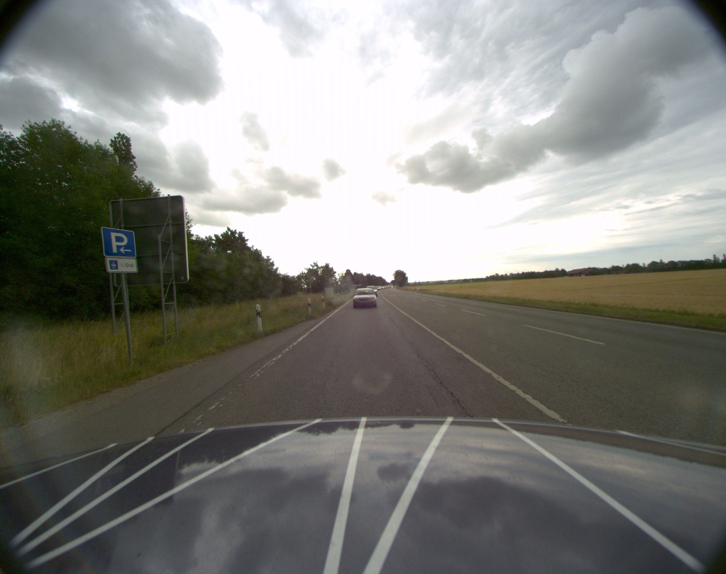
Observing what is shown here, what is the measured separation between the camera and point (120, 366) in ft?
18.7

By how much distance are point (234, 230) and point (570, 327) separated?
46702mm

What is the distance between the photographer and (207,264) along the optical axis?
2206 cm

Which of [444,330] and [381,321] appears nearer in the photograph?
[444,330]

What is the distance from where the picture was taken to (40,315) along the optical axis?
11272mm

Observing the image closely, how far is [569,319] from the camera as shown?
35.1ft

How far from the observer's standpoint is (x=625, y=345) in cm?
637

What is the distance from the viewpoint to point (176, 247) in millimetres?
8467

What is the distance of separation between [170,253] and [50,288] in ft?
25.8

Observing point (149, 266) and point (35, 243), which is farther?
point (35, 243)

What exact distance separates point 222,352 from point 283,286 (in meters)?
30.5

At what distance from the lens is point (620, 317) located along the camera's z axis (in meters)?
10.0

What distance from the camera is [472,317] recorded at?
12.1 m

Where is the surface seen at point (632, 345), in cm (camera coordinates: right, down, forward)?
(663, 138, 632)

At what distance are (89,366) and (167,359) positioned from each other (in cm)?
153

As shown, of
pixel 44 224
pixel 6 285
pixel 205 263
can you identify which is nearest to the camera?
pixel 6 285

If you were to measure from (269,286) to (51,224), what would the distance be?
22.4 metres

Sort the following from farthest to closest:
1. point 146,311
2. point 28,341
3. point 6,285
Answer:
point 146,311 > point 6,285 > point 28,341

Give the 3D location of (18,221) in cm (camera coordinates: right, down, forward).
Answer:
(-1424, -280, 1049)

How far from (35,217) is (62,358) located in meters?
10.5

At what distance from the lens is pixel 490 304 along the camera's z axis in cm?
1853

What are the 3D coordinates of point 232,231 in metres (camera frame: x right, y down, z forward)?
(-22.48, -9.89, 43.45)
